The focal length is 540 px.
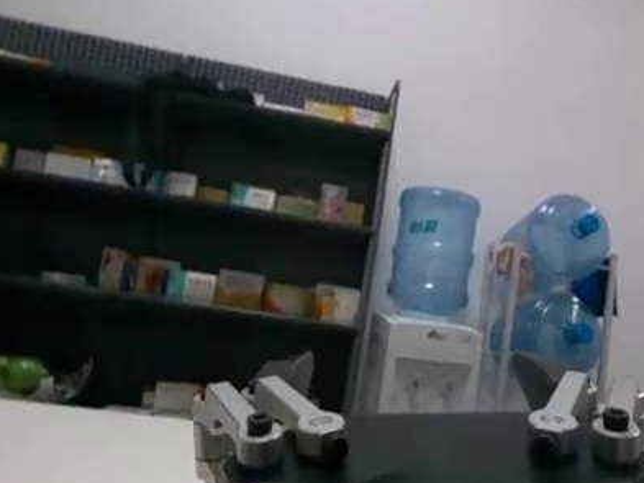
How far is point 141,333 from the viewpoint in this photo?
1.868 m

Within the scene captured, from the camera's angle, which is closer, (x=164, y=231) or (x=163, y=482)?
(x=163, y=482)

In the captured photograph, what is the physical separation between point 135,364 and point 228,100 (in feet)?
2.983

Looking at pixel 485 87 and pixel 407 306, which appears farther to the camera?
pixel 485 87

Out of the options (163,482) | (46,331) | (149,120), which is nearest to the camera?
(163,482)

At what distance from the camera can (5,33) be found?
1.920m

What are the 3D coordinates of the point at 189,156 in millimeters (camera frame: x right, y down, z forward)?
(-441, -288, 1892)

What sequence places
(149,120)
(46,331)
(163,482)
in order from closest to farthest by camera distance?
(163,482) → (149,120) → (46,331)

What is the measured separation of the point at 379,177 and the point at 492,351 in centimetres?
69.9

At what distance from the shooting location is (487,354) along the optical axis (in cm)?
181.0

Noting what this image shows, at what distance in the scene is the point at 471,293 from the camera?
194.5 centimetres

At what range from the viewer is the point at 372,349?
1696 millimetres

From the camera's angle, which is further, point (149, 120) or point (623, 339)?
point (623, 339)

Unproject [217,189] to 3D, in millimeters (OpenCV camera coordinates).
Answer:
(-349, -179, 1896)

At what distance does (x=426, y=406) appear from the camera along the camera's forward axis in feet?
5.177

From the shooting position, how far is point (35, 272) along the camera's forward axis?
6.177 feet

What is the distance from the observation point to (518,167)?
1.983m

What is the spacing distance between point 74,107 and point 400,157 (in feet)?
3.608

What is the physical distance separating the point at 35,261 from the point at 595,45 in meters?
2.191

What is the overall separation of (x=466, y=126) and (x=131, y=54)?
120.8 centimetres

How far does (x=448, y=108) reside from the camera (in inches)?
77.91

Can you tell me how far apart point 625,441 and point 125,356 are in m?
1.886

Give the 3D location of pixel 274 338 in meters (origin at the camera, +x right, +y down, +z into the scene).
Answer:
(-0.156, 0.331, 1.889)
